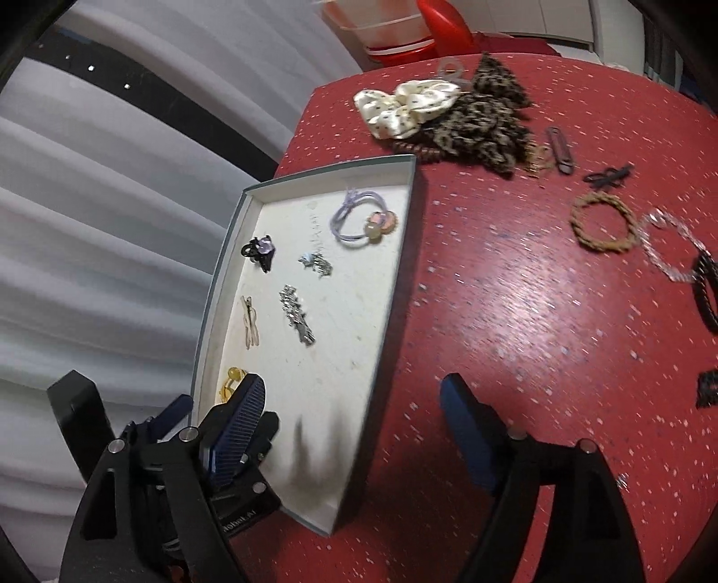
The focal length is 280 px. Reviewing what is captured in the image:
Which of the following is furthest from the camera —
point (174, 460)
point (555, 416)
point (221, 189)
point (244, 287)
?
point (221, 189)

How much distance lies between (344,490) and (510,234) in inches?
8.11

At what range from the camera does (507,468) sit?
61 mm

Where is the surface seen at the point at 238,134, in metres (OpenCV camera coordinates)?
(-0.265, -0.402, 0.516)

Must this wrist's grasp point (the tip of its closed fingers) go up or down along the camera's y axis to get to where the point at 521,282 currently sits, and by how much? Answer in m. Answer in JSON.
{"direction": "up", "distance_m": 0.052}

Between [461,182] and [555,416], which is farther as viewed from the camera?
[461,182]

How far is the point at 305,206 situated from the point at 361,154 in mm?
82

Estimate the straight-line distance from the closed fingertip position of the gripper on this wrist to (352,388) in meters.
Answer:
0.076

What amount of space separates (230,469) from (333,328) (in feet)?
0.497

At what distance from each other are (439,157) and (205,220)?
1.245ft

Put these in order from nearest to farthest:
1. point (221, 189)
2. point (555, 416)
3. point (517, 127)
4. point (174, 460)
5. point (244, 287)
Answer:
point (174, 460), point (555, 416), point (517, 127), point (244, 287), point (221, 189)

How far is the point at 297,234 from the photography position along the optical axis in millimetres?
267

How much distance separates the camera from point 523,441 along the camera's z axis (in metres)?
0.067

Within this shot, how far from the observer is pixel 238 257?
0.298 m

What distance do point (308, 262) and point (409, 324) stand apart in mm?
109

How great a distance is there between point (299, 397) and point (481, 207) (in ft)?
0.696

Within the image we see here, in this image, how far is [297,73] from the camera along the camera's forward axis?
500mm

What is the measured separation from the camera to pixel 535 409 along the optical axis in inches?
5.34

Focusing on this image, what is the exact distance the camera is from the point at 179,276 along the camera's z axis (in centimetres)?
37.4

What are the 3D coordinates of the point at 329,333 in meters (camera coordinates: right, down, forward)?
(-0.018, 0.022, 0.221)

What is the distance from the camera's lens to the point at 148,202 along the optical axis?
12.24 inches

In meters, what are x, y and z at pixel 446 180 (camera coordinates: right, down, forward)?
(0.079, -0.104, 0.202)

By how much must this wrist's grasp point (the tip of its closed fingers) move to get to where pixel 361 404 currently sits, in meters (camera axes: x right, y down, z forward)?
(0.006, 0.036, 0.065)

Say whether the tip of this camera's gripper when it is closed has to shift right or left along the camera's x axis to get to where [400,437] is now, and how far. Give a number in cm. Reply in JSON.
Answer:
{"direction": "right", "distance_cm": 3.3}

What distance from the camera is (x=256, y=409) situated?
10.5 centimetres

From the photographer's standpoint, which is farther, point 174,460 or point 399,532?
point 399,532
